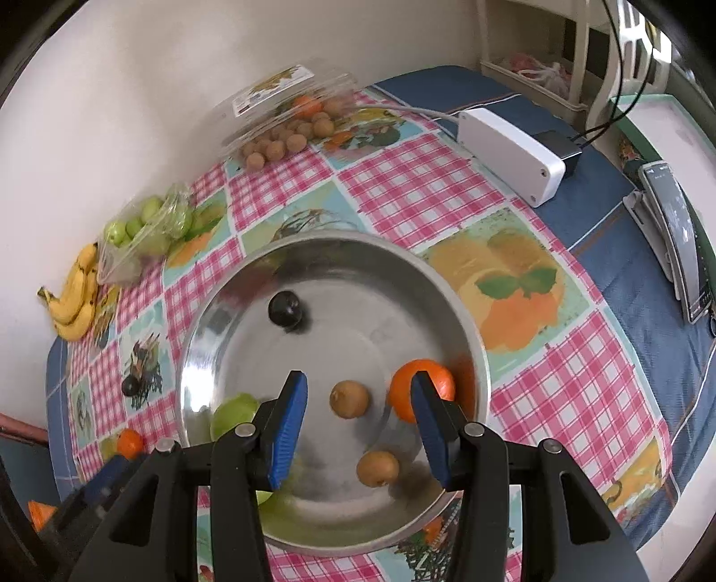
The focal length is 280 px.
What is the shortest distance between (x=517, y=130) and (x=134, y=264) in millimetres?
458

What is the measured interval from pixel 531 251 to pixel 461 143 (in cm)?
14.0

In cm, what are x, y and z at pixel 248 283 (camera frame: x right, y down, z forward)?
(-9.0, -2.0, 21.5)

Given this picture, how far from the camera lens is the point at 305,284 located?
220mm

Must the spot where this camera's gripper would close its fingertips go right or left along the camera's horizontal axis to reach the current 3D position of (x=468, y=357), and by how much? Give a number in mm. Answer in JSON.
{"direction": "right", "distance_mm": 63}

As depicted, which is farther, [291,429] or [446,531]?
[446,531]

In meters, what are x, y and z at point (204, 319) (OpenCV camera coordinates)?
(-0.127, 0.010, 0.205)

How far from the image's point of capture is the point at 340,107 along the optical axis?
26.4 cm

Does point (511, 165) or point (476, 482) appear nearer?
point (476, 482)

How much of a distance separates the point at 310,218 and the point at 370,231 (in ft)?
0.204

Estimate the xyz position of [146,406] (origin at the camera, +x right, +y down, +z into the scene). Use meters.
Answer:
(-0.238, 0.111, 0.228)

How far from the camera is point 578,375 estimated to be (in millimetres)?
144

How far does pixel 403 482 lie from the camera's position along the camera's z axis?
0.496ft

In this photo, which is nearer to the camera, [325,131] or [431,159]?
[431,159]

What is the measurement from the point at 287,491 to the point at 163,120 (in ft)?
1.564

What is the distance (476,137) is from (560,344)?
20.1cm

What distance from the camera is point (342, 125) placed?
0.297m

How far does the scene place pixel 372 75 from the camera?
328 mm

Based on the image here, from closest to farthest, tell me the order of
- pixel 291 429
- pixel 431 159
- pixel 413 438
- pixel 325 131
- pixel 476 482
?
1. pixel 476 482
2. pixel 291 429
3. pixel 413 438
4. pixel 431 159
5. pixel 325 131

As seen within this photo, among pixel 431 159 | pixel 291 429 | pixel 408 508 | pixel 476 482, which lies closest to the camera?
pixel 476 482

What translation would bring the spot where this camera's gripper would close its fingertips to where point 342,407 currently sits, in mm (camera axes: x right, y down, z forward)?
(-10, 25, 32)

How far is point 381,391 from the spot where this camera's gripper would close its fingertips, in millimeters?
57

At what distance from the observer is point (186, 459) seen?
0.064 m

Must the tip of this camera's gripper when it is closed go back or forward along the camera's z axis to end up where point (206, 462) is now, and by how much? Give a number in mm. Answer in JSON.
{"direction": "back", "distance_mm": 64}

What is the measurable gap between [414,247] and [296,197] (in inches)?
5.35

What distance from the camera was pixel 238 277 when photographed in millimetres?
210

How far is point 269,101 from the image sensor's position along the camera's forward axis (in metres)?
0.230
